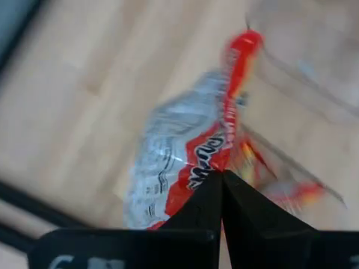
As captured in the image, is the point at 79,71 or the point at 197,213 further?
the point at 79,71

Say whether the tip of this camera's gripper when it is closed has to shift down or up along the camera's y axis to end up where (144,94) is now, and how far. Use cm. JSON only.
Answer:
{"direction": "up", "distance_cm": 8.7}

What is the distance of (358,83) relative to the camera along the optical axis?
41.4cm

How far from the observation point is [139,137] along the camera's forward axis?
0.41m

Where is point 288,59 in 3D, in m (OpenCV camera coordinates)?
(0.195, -0.134, 0.418)

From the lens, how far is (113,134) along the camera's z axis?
40.8 cm

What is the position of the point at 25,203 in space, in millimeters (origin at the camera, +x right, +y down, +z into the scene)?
(-238, 107, 388)

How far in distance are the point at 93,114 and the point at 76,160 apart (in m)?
0.08

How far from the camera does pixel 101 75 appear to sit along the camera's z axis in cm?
41.6

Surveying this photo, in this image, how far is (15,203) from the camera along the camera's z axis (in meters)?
0.39

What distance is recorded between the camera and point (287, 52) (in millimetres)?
419

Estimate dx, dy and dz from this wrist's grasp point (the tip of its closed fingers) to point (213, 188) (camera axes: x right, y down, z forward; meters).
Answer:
(-0.006, -0.001, -0.025)

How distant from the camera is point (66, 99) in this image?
0.41 meters

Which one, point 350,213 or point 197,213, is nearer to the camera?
point 197,213

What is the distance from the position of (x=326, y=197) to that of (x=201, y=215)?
0.42 meters

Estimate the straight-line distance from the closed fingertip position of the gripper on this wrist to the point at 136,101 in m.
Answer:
0.33

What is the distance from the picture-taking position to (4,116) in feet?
1.34

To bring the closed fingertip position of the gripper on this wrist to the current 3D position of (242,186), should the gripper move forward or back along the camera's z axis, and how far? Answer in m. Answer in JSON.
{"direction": "back", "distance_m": 0.023}

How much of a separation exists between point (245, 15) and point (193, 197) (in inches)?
17.10

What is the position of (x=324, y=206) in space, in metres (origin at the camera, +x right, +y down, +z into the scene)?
(0.249, 0.124, 0.395)

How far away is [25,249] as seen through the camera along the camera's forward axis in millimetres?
383

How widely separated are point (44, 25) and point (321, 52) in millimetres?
484

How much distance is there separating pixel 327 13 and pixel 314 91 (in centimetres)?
15.0

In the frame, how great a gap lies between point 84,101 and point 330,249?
426 millimetres
